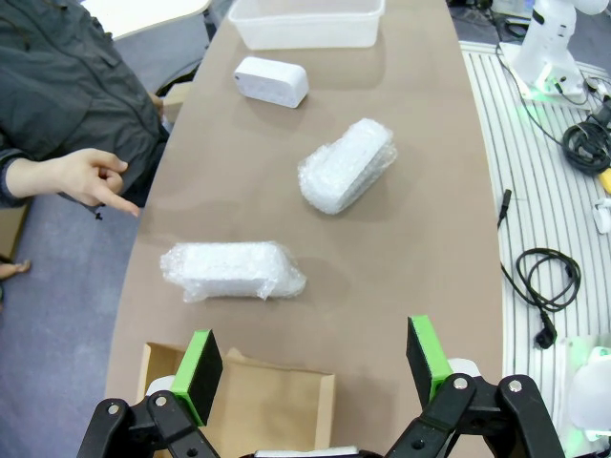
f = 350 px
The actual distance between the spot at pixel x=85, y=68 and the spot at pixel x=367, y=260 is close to 65.9 cm.
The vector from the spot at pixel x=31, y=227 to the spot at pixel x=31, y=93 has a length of 198.4 cm.
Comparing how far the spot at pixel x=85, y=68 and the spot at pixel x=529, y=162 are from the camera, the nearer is the spot at pixel x=85, y=68.
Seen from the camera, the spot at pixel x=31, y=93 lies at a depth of 44.7 cm.
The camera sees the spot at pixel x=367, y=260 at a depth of 49.2 cm.
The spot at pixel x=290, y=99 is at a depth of 60.1 cm.
